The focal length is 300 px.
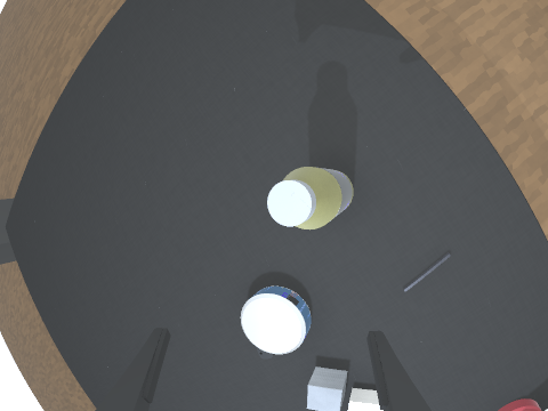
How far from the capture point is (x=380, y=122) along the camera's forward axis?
1.031ft

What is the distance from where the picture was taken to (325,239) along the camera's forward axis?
34.9 centimetres

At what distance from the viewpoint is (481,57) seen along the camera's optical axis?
788 millimetres

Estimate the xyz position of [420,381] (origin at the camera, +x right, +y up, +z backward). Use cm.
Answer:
(18.9, -23.2, -31.9)

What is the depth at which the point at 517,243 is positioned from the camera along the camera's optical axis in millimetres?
267

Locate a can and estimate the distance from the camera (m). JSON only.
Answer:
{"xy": [275, 320], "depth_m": 0.343}

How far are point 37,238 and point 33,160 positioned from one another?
0.632 ft

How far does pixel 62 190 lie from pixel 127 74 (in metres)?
0.289

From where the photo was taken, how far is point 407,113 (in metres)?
0.303

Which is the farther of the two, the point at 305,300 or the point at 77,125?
the point at 77,125

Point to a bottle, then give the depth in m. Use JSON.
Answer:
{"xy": [301, 199], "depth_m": 0.192}

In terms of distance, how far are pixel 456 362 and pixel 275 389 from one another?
0.258 m

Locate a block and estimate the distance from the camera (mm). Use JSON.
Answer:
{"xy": [327, 389], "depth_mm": 320}

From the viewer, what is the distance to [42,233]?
1.934 feet

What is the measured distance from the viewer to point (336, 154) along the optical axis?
0.336m

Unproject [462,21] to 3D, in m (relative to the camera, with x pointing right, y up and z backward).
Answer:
(0.661, 0.660, -0.792)

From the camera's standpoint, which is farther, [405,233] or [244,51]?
[244,51]

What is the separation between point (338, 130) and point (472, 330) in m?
0.293

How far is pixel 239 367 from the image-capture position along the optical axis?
1.355 feet

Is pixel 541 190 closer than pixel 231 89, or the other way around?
pixel 231 89
